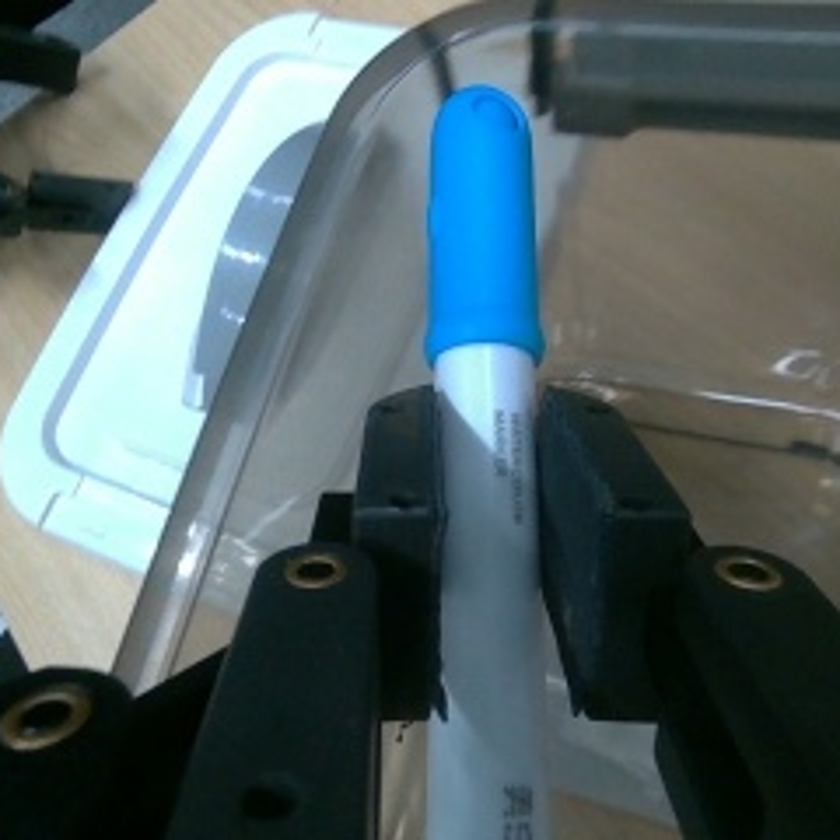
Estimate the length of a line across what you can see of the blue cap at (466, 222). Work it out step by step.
True size ≈ 1.7 cm
Edges: (428, 222), (533, 222)
Size in pixels = 533 - 428 = 105 px
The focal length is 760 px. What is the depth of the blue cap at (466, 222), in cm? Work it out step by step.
Depth = focal length * true size / size in pixels = 760 * 1.7 / 105 = 12.3 cm
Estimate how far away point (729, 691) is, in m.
0.06
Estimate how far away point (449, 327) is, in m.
0.11
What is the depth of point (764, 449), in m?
0.23
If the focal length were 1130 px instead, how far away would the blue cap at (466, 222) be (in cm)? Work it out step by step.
Depth = focal length * true size / size in pixels = 1130 * 1.7 / 105 = 18.3 cm
